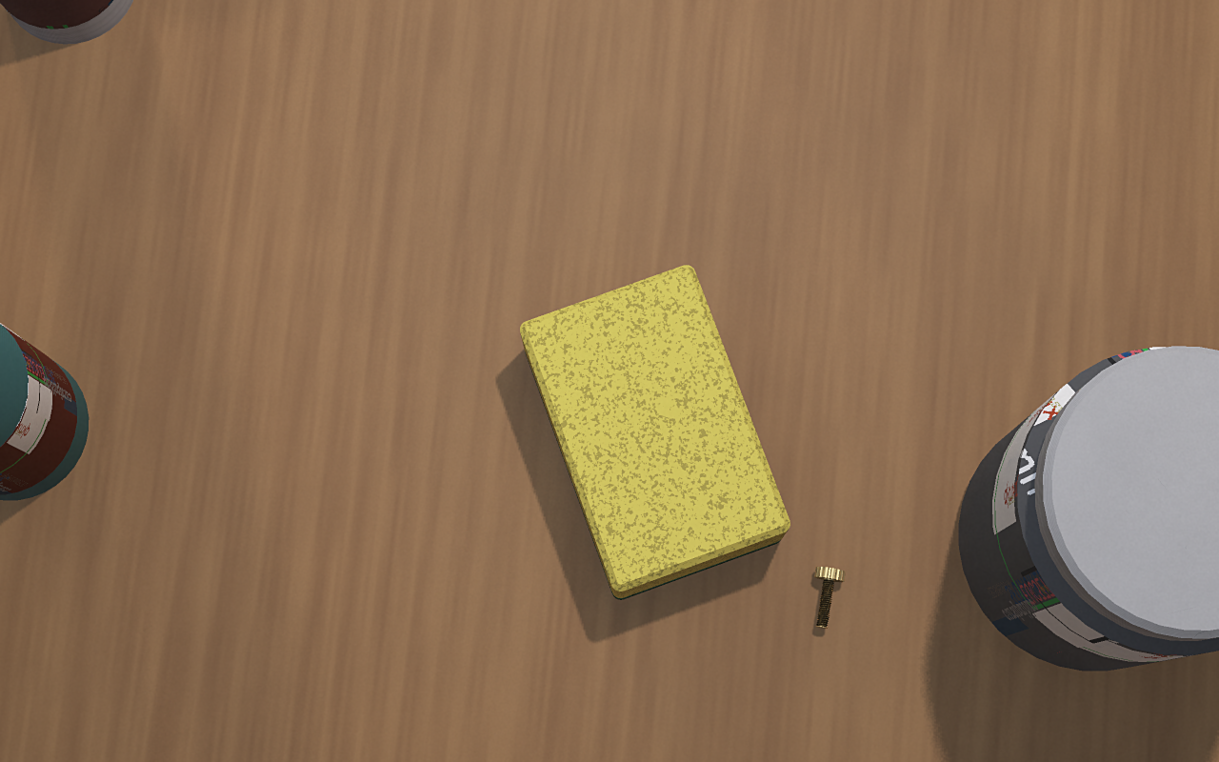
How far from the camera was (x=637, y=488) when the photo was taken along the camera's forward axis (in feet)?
2.09

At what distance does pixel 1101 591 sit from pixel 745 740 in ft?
0.52

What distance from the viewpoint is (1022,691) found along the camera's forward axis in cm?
66.1

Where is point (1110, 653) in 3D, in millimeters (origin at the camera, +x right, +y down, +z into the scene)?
(141, 77, 584)

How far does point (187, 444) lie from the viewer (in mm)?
678

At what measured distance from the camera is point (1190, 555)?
0.54 m

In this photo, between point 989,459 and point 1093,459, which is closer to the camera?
point 1093,459

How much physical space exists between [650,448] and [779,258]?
8.9cm

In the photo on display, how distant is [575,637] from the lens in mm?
665

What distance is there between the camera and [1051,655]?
638 millimetres

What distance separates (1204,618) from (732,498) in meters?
0.15

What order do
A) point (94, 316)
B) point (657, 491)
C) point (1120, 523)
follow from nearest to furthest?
point (1120, 523)
point (657, 491)
point (94, 316)

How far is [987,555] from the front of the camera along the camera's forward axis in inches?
24.34

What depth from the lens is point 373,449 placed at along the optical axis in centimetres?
67.7

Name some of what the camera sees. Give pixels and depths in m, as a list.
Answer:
- sponge [654,431]: 0.640 m

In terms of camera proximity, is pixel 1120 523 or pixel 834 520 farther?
pixel 834 520

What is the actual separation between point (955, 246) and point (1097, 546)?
17.1cm

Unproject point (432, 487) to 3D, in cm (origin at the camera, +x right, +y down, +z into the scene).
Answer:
(-5.7, 3.5, 67.4)
